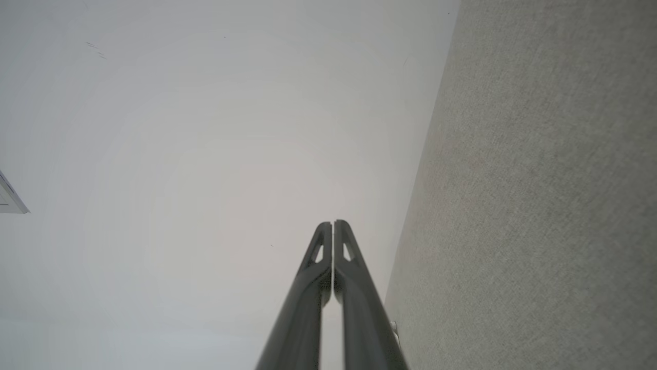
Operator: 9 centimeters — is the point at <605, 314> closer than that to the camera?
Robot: No.
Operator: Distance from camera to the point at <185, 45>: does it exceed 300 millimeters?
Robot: Yes.
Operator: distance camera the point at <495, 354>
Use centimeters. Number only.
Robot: 21.2
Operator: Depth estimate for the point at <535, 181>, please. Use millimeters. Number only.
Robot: 171
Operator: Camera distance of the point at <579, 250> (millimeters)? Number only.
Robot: 141
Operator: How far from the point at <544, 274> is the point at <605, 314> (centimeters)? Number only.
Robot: 3.9
